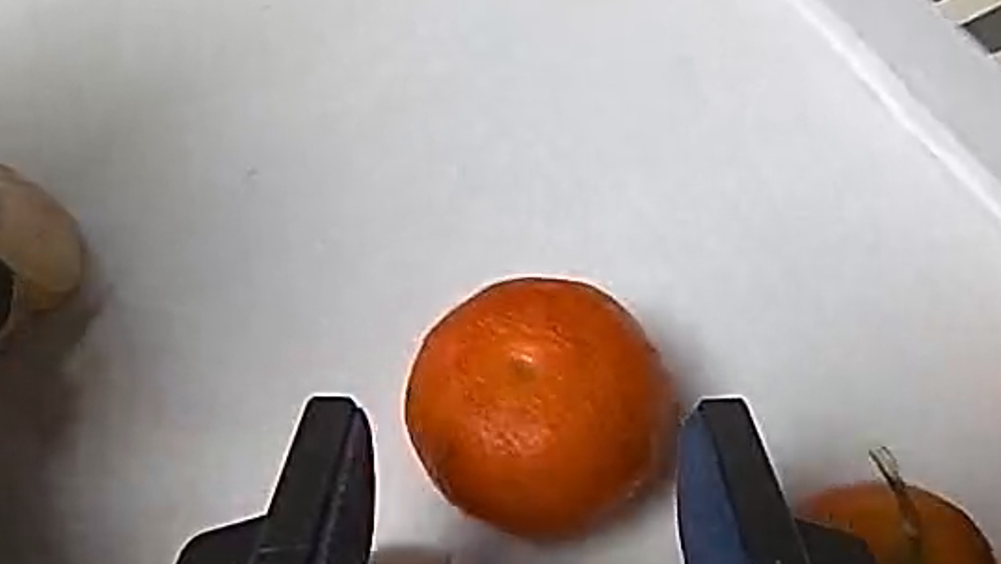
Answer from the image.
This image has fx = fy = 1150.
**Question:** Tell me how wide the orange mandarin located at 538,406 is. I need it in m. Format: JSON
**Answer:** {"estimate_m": 0.032}

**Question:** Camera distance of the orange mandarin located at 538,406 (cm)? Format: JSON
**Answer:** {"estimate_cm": 13.3}

